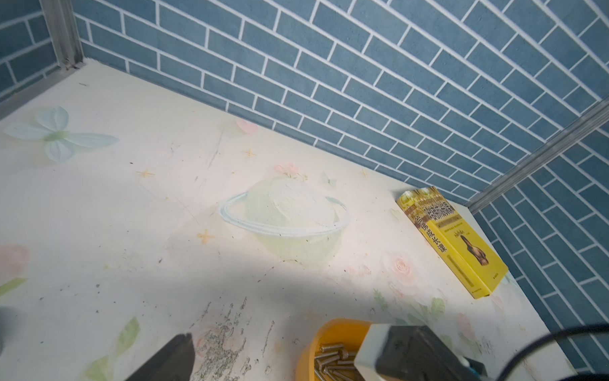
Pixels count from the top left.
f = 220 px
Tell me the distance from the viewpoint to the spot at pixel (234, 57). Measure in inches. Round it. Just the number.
20

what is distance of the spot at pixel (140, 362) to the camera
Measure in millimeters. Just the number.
204

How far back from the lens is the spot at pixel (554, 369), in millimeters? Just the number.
462

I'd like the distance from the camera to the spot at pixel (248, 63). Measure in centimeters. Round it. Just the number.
52

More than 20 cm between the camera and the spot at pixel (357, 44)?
yes

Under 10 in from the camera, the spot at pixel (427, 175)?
no

